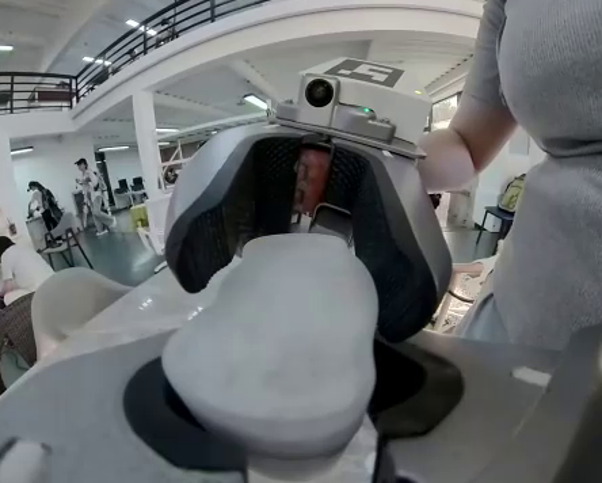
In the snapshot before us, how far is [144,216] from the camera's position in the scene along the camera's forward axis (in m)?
3.611

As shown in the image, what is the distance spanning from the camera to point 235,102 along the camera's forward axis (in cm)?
429.1

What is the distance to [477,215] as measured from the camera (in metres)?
2.489

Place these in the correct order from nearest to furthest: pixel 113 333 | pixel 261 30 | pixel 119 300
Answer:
pixel 113 333 < pixel 119 300 < pixel 261 30

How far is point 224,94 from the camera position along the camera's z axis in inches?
145.08

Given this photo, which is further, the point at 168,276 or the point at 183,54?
the point at 183,54

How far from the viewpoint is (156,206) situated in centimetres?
154.8

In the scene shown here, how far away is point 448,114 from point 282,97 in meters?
4.111

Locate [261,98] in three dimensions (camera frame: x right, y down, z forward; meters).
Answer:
(-0.834, -3.024, 3.651)

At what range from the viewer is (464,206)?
2.780 meters

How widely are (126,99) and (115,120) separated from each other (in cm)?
220.7

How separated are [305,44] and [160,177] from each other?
9.652 ft

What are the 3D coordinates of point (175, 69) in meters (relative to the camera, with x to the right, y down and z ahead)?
(-1.713, -2.310, 1.920)

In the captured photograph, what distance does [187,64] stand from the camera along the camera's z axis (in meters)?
1.877

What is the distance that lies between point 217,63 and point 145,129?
1558 mm

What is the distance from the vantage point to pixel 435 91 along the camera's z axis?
340.6cm

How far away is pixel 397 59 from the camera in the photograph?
245.5cm

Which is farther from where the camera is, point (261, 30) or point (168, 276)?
point (261, 30)

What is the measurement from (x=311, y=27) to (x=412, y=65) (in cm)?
237.4

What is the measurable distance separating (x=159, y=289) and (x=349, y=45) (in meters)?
3.563

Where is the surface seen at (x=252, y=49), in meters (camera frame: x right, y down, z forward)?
(-0.557, -2.271, 1.772)

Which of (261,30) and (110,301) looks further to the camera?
(261,30)

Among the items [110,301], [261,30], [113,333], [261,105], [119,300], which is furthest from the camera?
[261,105]
